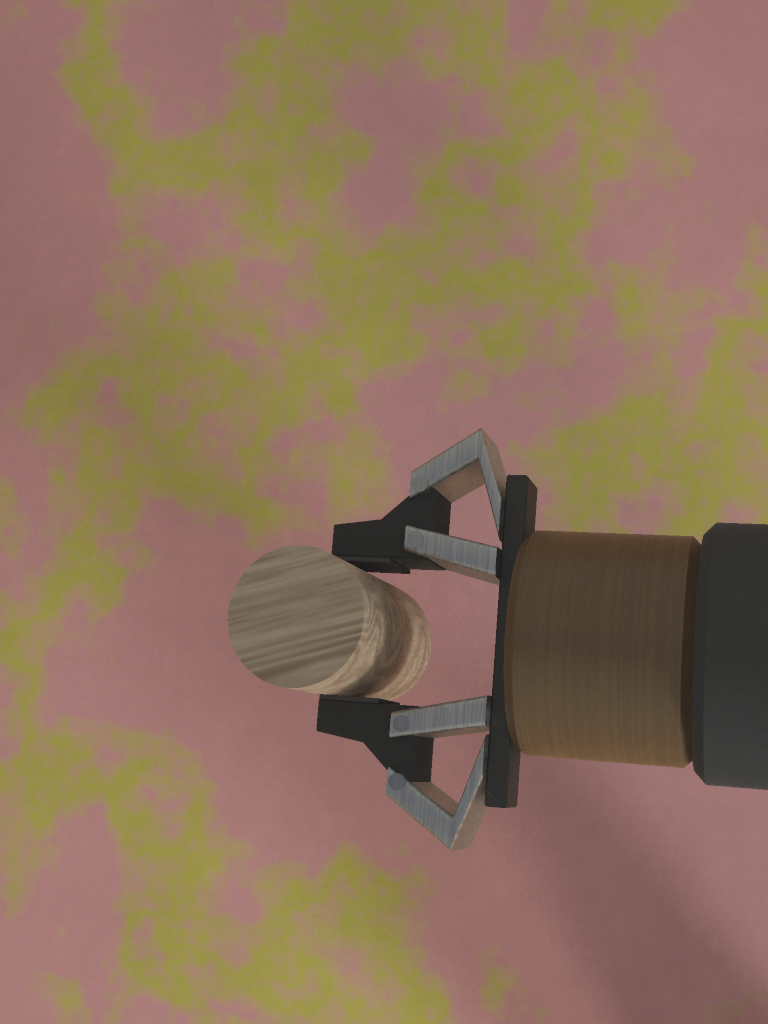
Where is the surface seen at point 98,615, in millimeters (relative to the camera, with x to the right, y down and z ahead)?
(-130, 47, 668)

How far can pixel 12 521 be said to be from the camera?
671 millimetres

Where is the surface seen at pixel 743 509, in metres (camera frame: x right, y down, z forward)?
(0.162, -0.001, 0.663)

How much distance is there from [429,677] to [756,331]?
0.709 ft

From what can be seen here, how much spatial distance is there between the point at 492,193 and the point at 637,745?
368mm

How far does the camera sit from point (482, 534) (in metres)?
0.665

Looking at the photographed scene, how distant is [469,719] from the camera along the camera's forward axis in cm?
37.9

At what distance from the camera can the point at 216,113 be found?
67.6 cm

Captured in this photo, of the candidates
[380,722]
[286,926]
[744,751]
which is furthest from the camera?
[286,926]

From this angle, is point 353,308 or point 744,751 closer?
point 744,751

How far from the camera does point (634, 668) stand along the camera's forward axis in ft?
1.169

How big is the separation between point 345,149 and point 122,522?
199 millimetres

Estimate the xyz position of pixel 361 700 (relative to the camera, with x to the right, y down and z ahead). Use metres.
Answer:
(-0.006, 0.050, 0.390)

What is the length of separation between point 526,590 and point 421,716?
45mm

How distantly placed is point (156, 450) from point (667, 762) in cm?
35.9

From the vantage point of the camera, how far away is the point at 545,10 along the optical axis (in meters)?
0.674

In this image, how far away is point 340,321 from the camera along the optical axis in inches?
26.41

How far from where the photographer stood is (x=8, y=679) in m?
0.668

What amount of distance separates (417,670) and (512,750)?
0.055 metres

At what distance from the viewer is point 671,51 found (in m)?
0.672

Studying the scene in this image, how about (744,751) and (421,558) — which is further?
(421,558)

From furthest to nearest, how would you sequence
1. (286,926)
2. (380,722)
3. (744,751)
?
(286,926) → (380,722) → (744,751)
